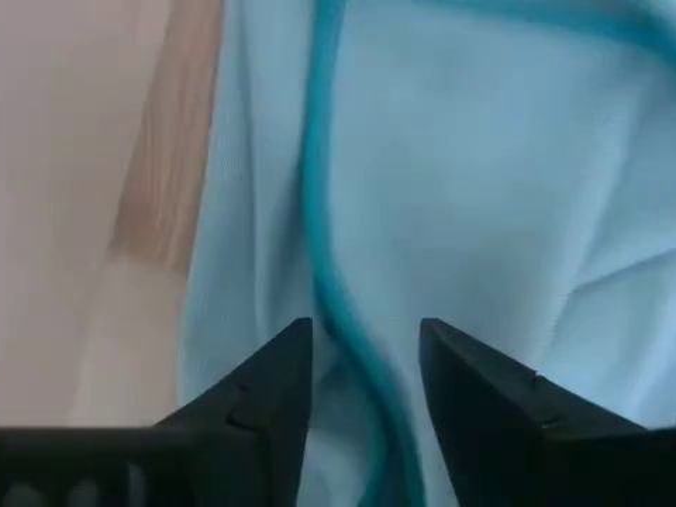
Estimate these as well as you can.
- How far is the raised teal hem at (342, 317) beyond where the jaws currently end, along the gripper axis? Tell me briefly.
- Roughly 13mm.
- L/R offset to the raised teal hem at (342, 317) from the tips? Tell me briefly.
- Around 5mm left.
